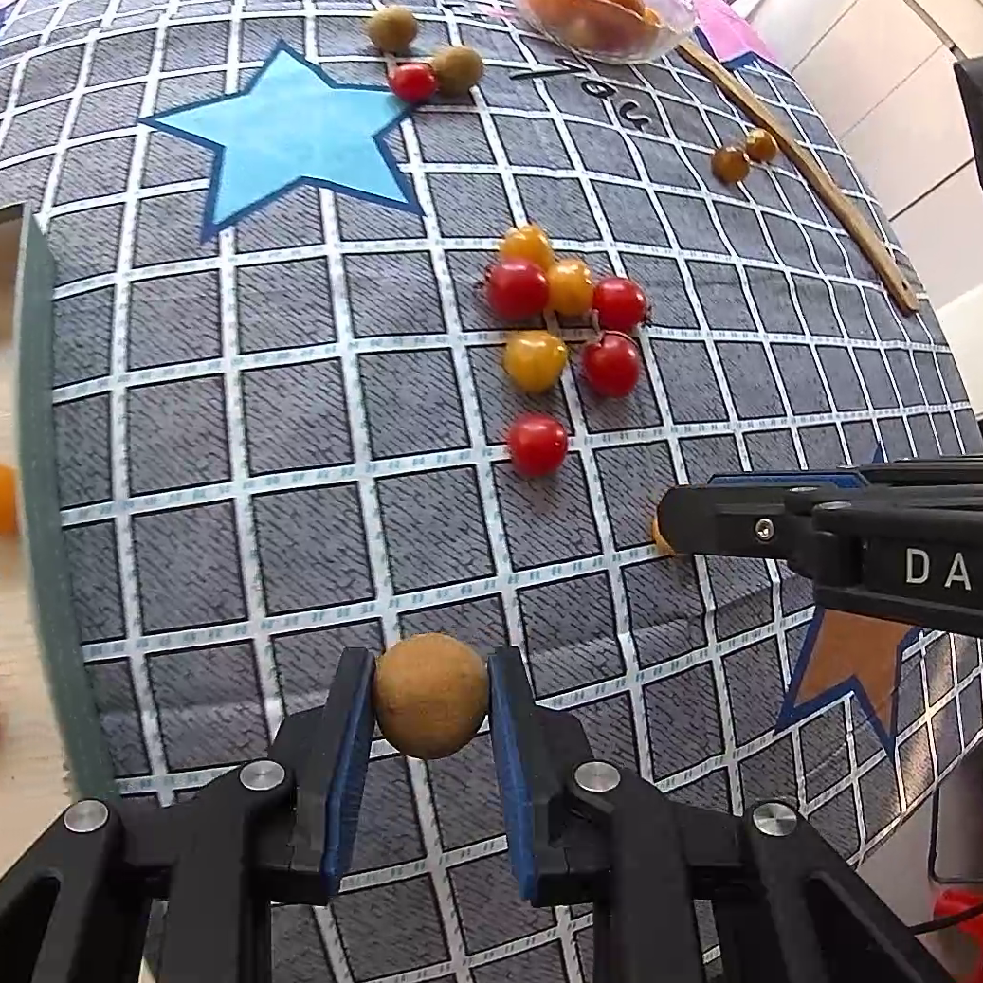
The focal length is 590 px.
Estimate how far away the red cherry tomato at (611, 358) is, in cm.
21.1
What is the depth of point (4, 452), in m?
0.156
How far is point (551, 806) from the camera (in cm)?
7.3
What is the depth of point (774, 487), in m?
0.125
